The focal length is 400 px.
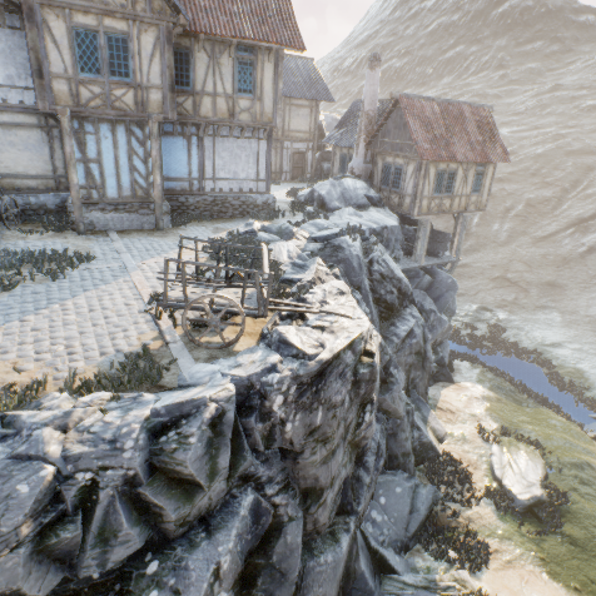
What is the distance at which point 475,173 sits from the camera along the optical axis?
22.4 metres

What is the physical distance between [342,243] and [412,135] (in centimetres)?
898

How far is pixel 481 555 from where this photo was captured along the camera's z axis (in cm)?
1204

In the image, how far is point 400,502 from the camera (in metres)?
12.4

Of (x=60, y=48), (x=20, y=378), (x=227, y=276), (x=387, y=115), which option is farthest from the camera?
(x=387, y=115)

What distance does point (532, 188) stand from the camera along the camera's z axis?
46141mm

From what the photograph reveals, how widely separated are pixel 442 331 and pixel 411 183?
26.4 feet

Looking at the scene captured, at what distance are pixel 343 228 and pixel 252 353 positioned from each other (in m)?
10.1

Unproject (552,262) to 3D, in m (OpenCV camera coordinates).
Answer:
(24.18, -3.42, 36.54)

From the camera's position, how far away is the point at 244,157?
1770cm

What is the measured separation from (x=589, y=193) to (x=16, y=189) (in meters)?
51.1

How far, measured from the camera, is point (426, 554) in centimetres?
1203

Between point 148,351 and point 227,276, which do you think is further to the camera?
point 227,276

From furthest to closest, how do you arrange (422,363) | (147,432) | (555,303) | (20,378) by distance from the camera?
1. (555,303)
2. (422,363)
3. (20,378)
4. (147,432)

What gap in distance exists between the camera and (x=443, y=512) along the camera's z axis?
13267 mm

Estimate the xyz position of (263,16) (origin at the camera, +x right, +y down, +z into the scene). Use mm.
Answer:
(-1349, -11260, 15650)

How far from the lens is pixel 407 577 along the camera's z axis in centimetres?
1105

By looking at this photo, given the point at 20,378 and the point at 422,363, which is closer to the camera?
the point at 20,378

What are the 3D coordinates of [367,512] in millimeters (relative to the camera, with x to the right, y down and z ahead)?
(2016, 6108, 11622)

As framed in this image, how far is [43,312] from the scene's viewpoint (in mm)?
9075

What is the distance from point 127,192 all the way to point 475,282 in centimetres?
3136

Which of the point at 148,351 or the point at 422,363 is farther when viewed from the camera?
the point at 422,363

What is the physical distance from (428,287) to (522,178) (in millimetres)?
34557
